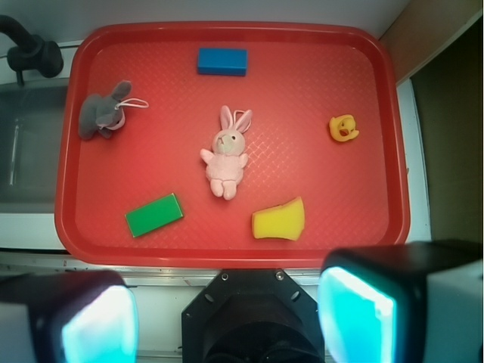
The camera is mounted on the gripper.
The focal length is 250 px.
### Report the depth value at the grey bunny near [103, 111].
The grey bunny near [103, 111] sits about 26.7 cm away.

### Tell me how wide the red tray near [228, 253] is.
Probably around 39.8 cm.

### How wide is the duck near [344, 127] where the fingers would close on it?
It measures about 3.0 cm.

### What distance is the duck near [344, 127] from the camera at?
Looks like 28.1 cm.

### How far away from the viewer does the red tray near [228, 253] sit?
Somewhere near 27.2 cm.

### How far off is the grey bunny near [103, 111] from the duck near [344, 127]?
Roughly 27.1 cm in a straight line.

